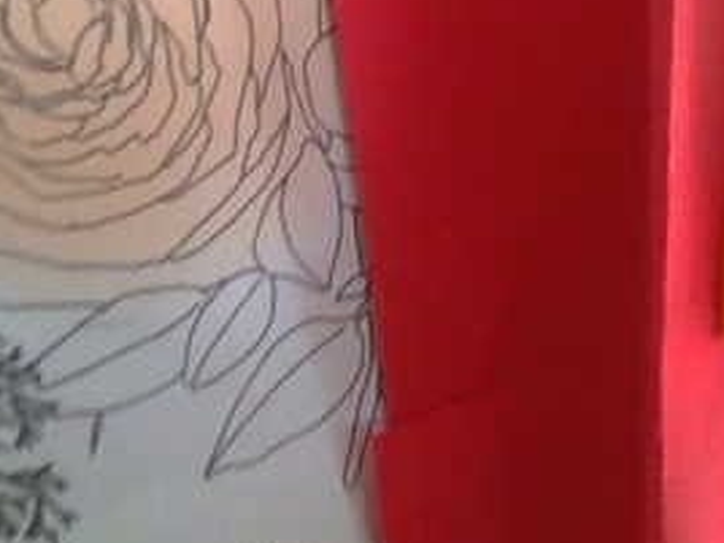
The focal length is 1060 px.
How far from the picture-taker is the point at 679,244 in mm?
97

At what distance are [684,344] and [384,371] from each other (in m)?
0.029

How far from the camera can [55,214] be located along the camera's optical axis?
84 mm

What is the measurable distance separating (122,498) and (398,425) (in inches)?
0.98

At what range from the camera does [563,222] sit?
3.83 inches

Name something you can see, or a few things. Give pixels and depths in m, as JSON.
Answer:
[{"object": "red paper", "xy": [514, 260], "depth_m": 0.097}]

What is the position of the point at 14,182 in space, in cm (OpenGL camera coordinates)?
(-2.5, 0.6, -8.3)

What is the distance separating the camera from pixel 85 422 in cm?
8.4

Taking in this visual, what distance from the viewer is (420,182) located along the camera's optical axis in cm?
9.7

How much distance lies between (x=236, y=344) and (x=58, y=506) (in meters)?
0.019

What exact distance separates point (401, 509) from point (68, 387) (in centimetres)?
3.1

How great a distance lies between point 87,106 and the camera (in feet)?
0.281

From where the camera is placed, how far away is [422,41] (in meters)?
0.097

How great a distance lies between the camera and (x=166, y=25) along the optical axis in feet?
0.291

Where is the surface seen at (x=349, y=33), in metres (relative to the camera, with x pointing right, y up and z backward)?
(-0.001, 0.021, -0.095)
